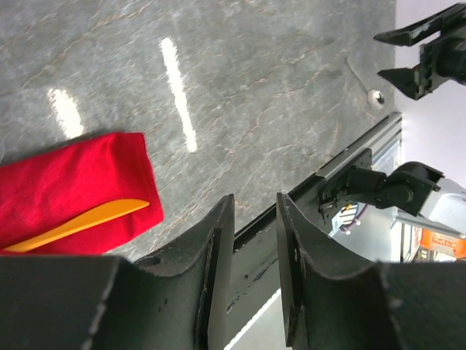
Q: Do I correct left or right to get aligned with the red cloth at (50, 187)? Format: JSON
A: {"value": "left"}
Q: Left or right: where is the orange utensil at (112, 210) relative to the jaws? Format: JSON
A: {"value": "left"}
